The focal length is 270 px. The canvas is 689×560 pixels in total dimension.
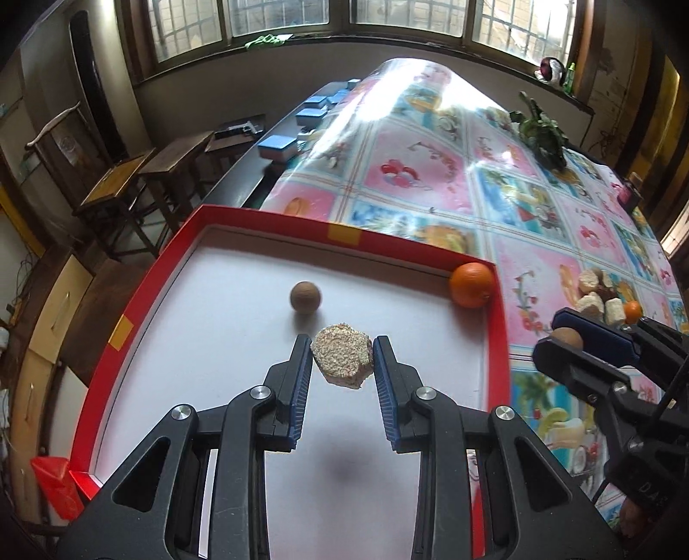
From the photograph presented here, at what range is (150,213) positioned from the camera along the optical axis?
4.633ft

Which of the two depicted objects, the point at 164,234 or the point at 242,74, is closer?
the point at 242,74

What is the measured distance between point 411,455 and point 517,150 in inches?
20.22

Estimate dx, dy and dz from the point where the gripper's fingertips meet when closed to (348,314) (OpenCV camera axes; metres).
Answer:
(0.005, -0.012, 0.053)

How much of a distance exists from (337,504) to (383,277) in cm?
16.3

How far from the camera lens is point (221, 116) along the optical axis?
119.6 cm

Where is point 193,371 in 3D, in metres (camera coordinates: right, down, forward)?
(-0.100, 0.061, 0.152)

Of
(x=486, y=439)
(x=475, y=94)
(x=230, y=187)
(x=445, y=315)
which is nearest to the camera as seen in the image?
(x=486, y=439)

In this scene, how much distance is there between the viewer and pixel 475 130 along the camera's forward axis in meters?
0.36

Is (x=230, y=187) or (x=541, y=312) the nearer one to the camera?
(x=541, y=312)

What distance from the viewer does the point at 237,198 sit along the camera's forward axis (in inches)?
10.45

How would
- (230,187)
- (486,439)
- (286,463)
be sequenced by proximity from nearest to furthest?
(486,439) → (286,463) → (230,187)

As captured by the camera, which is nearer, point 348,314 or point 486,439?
point 486,439

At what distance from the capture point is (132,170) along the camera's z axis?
2.966 ft

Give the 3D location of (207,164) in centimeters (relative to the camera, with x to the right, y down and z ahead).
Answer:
(-81.2, -70.8, 135.0)

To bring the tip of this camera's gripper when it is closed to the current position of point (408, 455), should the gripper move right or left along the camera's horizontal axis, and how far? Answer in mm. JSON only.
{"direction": "right", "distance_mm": 40}

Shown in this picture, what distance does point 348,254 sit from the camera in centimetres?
21.5

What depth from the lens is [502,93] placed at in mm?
860

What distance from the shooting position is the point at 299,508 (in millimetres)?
108

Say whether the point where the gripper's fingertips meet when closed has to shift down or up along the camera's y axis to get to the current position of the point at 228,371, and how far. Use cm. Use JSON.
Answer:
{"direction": "down", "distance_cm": 2.4}

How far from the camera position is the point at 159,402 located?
136mm

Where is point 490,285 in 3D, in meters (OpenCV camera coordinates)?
(0.108, 0.003, 0.171)

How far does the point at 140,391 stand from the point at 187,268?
0.366 feet

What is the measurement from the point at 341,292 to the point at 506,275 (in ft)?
0.52

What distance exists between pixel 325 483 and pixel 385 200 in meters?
0.25

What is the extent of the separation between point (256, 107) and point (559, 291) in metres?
1.51

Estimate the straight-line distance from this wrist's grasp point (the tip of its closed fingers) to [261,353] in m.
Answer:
0.06
